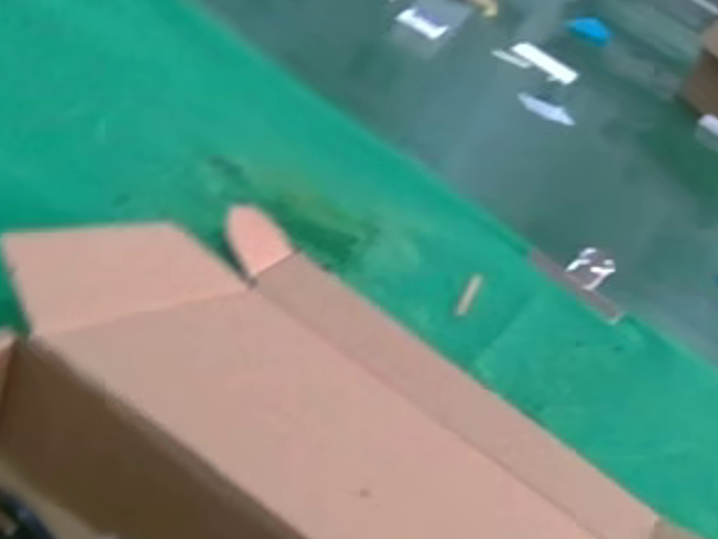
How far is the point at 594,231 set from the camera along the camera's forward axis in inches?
109.39

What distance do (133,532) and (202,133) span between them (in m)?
0.321

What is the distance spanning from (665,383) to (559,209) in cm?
224.9

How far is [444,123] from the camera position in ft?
9.584

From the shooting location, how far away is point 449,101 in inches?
120.59

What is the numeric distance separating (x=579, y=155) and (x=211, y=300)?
291.3cm

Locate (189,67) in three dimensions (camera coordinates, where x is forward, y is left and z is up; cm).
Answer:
(66.6, 11.4, 13.8)

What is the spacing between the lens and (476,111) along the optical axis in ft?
10.225

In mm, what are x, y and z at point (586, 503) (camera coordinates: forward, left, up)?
(463, -112, -115)

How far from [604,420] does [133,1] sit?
450 millimetres

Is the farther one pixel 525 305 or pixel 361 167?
pixel 361 167

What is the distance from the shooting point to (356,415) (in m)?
0.422

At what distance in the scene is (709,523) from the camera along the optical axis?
0.495 metres

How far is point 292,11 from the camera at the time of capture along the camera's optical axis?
3080 millimetres

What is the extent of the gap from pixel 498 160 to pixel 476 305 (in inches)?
92.45

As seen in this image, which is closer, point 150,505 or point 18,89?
point 150,505

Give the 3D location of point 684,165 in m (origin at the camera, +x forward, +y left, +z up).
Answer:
(3.648, -1.264, 0.403)

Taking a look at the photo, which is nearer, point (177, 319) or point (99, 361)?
point (99, 361)

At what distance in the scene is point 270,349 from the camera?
43.4 centimetres

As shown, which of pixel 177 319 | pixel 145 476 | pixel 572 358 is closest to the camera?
pixel 145 476

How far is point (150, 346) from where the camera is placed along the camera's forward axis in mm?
368

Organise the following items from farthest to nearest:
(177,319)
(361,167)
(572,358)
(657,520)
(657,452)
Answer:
(361,167) → (572,358) → (657,452) → (657,520) → (177,319)
